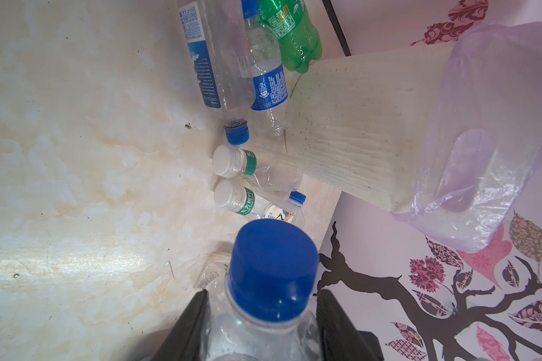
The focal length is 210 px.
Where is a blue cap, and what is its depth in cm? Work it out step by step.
Location: (272, 269)
Edges: (230, 261), (314, 281)
Size in pixels = √((314 - 230)² + (281 - 261)²) = 86 px
Physical size ≈ 2.8 cm
Depth = focal length · physical size / size in pixels = 210 · 2.8 / 86 = 6.8 cm
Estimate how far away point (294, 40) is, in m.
0.29
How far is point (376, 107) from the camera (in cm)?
28.4
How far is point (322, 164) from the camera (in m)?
0.37
